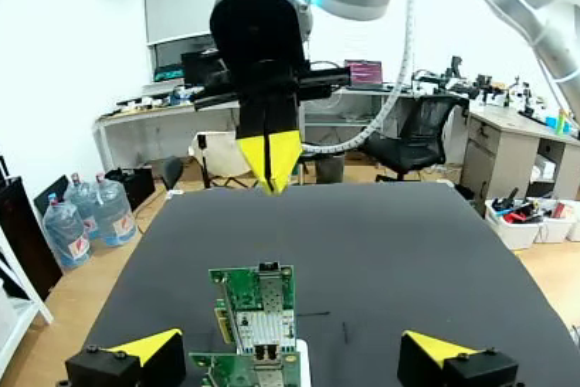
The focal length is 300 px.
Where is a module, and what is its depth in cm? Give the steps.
Position in the image: (255, 305)
Endpoints: (214, 311), (294, 305)
Size in pixels = sqrt((294 - 214)^2 + (311 - 305)^2) = 80 px
Physical size ≈ 6.6 cm
Depth = focal length * physical size / size in pixels = 300 * 6.6 / 80 = 24.8 cm
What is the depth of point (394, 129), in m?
2.574
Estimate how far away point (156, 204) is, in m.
2.334
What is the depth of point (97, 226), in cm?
173.1
